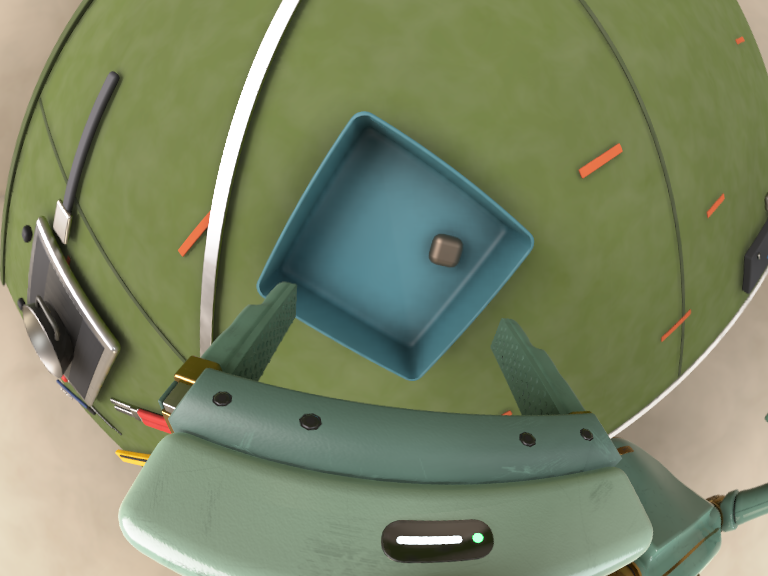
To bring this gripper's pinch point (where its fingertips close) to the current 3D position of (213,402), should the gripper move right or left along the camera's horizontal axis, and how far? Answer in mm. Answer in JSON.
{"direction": "left", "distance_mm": 45}

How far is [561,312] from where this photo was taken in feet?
0.91

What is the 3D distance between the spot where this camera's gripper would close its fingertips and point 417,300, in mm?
123

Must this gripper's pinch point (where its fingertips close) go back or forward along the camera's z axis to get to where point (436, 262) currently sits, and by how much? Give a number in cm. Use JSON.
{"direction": "forward", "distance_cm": 8.9}

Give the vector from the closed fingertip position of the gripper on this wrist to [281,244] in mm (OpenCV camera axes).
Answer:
(-85, -49, 55)

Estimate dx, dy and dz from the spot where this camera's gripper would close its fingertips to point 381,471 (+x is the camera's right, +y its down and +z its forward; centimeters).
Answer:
(-0.9, 1.8, -10.5)

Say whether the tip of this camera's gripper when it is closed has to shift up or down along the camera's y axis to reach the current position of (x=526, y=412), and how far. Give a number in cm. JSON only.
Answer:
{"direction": "down", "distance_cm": 3.7}

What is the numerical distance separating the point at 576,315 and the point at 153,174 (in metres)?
0.50

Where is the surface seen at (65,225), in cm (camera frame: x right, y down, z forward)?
(-45.6, -9.0, 22.4)

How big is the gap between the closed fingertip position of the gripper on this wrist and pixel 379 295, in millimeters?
120

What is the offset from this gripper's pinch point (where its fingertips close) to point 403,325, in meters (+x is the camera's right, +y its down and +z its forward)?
(0.011, 0.021, 0.131)

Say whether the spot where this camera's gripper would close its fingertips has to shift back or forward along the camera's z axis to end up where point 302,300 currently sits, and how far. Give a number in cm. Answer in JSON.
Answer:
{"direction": "forward", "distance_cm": 9.4}

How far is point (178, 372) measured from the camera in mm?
67

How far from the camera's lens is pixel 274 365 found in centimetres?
31.2

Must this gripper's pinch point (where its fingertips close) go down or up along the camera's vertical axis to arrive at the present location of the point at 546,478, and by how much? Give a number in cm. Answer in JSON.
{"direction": "down", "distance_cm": 2.7}

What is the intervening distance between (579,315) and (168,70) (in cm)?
53.0

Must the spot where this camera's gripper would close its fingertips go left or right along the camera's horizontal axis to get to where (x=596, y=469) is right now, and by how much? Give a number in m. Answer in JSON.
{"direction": "right", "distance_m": 0.045}

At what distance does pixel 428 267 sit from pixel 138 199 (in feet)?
1.09

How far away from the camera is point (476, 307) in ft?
0.73

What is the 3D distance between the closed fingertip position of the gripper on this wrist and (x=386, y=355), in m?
0.11
